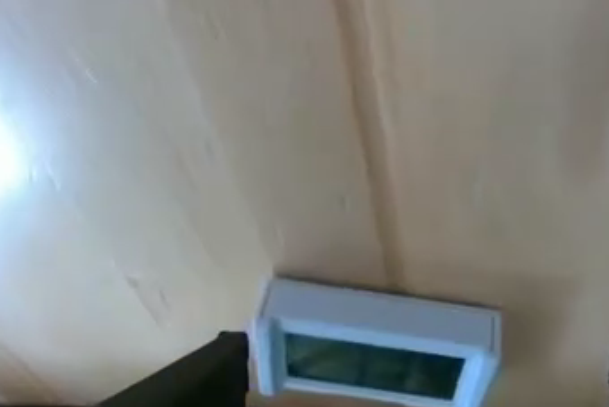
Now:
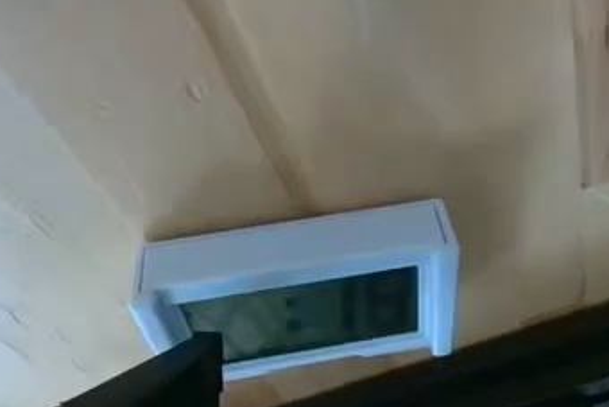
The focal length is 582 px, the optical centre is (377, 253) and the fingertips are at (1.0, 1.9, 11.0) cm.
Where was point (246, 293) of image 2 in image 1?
[336, 339]
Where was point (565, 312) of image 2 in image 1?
out of view
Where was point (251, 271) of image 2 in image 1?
[345, 325]
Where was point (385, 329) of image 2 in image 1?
[428, 391]
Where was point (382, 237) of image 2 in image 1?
[447, 330]
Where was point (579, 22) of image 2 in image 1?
out of view
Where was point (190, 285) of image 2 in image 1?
[298, 321]
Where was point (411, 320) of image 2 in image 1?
[448, 392]
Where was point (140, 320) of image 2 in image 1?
[256, 335]
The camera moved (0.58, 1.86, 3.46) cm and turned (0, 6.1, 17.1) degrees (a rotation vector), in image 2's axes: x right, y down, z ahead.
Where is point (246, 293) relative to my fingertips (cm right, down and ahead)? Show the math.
Match in image 1: (336, 339)
Lens distortion: small
Without the rotation = (336, 339) rotated by (0, -6.1, -17.1) degrees = (302, 358)
Disparity in y = 358 − 293 = 65 px
Pixels from centre = 358 − 253 = 105 px
Depth = (focal length × move down − pixels from centre × move ahead) ÷ disparity = (582 × 1.86 − 105 × 3.46) ÷ 65 = (1082.52 − 363.3) ÷ 65 = 719.22 ÷ 65 = 11.1 cm
Right of the camera = (x − centre x) × depth ÷ focal length = (246 − 377) × 11.1 ÷ 582 = -2.5 cm
Down from the camera = (y − centre y) × depth ÷ focal length = (293 − 253) × 11.1 ÷ 582 = 0.8 cm
Offset = (right, down, depth) − fingertips = (-2.5, 0.8, 11.1) − (1.0, 1.9, 11.0) = (-3.5, -1.1, 0.1) cm
Between the fingers? maybe
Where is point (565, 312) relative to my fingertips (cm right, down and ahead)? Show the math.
Match in image 1: out of view, so can't triangulate
Depth by eye ≈ 15.9 cm
Right of the camera = (x − centre x) × depth ÷ focal length = (565 − 377) × 15.9 ÷ 582 = 5.1 cm
Down from the camera = (y − centre y) × depth ÷ focal length = (312 − 253) × 15.9 ÷ 582 = 1.6 cm
Offset = (right, down, depth) − fingertips = (5.1, 1.6, 15.9) − (1.0, 1.9, 11.0) = (4.1, -0.3, 4.9) cm
Between the fingers? no
